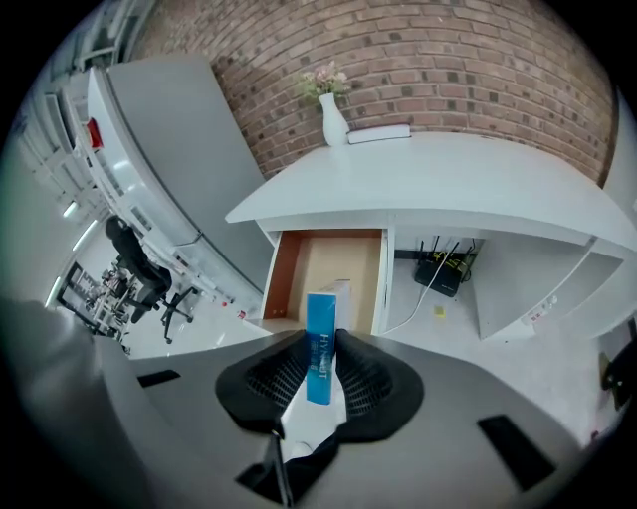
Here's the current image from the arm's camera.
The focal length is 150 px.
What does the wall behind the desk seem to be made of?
Brick

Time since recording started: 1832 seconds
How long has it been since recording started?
1832 seconds

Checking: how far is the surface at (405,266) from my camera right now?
Estimated at 37.1 in.

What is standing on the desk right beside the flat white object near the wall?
A white vase with flowers

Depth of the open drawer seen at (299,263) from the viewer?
The camera is 19.8 in from the open drawer seen at (299,263).

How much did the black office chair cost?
I can't tell the chair's price from a photo.

